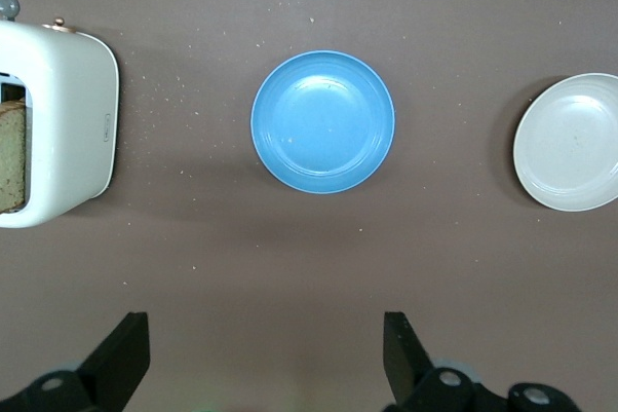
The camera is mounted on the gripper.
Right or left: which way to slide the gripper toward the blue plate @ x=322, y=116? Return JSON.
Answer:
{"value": "right"}
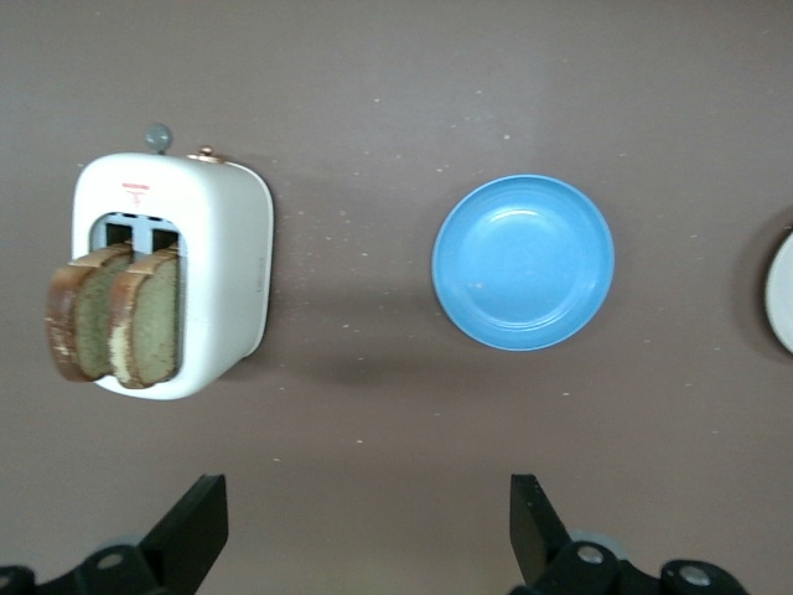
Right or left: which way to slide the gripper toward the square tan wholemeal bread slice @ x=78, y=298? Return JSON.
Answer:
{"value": "left"}
